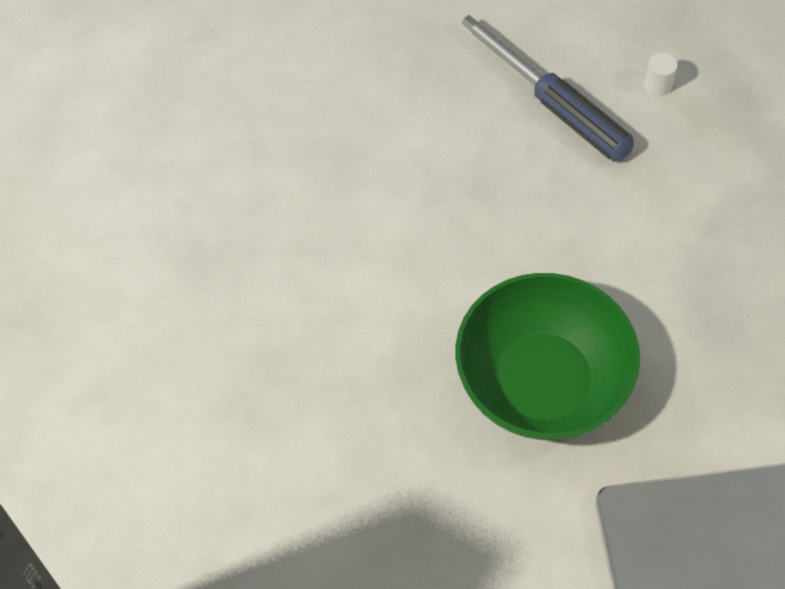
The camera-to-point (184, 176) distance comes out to ninety-seven centimetres.
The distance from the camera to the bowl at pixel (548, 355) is ninety centimetres.
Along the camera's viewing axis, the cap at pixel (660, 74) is ninety-eight centimetres out.
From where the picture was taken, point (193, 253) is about ninety-four centimetres away.
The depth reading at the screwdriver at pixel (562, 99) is ninety-seven centimetres.
